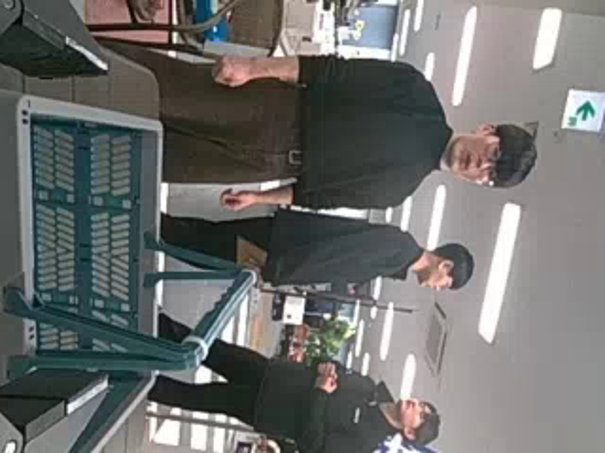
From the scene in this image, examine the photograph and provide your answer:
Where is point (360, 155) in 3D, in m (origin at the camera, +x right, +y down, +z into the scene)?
(0.177, -0.217, 1.259)

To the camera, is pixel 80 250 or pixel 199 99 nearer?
pixel 80 250

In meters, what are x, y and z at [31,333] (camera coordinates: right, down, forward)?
(-0.174, 0.069, 0.262)

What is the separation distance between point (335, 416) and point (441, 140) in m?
1.490

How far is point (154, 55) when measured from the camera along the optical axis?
1.238m

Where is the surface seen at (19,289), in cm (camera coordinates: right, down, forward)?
(-17.5, 3.9, 25.3)

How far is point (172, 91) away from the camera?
1.223m

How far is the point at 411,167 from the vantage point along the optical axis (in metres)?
1.293

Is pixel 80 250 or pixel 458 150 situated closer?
pixel 80 250

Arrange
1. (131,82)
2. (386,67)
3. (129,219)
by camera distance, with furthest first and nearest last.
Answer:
(386,67) → (131,82) → (129,219)

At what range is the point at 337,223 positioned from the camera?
1790mm

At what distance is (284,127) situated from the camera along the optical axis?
1248 mm

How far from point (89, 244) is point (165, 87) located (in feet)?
2.951

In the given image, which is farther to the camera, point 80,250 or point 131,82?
point 131,82

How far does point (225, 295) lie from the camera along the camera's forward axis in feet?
1.140

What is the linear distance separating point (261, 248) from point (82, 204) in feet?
4.349

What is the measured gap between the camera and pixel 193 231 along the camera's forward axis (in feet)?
5.963

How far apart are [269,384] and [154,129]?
1.896m

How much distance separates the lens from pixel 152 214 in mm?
438

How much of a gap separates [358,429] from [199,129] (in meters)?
1.671

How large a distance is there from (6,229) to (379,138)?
3.613 feet

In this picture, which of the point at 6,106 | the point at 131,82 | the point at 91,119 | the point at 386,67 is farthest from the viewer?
the point at 386,67

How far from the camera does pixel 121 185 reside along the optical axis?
0.438 meters
